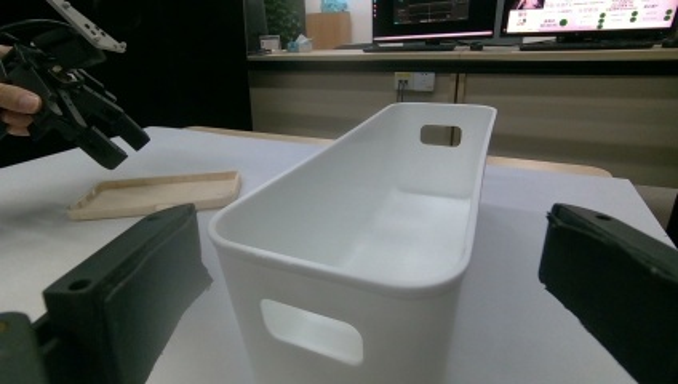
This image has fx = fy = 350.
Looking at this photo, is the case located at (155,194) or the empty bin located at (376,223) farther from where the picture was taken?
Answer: the case
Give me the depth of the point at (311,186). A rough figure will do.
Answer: 21 centimetres
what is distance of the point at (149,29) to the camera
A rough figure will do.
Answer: 147 centimetres
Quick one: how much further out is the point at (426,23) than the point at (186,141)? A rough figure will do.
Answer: 111 centimetres
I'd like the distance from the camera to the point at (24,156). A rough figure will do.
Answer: 123 centimetres
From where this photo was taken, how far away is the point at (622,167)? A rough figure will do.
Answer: 133 centimetres
